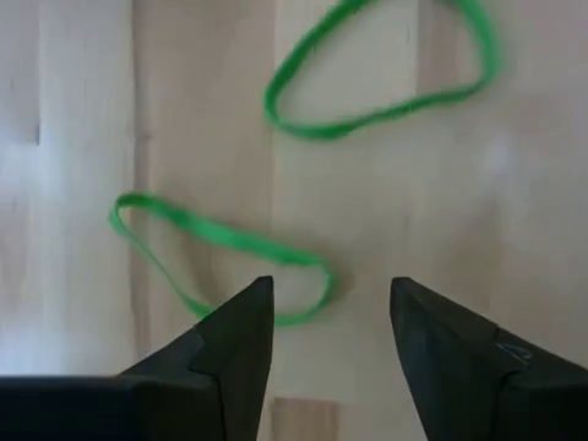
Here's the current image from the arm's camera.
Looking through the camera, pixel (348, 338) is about 4.9 inches away.
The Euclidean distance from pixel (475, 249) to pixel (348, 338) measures 1.9 inches.
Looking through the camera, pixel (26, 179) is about 5.7 inches away.
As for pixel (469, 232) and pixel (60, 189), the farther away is pixel (60, 189).
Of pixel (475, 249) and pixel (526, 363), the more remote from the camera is pixel (475, 249).
